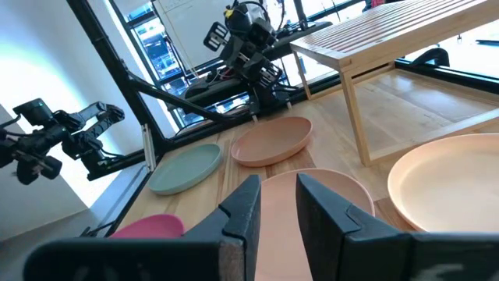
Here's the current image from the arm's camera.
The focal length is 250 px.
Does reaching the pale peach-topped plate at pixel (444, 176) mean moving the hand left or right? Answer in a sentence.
Aligning the TCP with the pale peach-topped plate at pixel (444, 176) requires a shift to the right.
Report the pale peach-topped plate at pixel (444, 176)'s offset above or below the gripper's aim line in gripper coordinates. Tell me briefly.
Shift 9.3 cm down.
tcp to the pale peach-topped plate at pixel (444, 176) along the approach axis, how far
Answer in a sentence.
The pale peach-topped plate at pixel (444, 176) lies ahead of the gripper tips, along the gripper axis, by 17.9 cm.
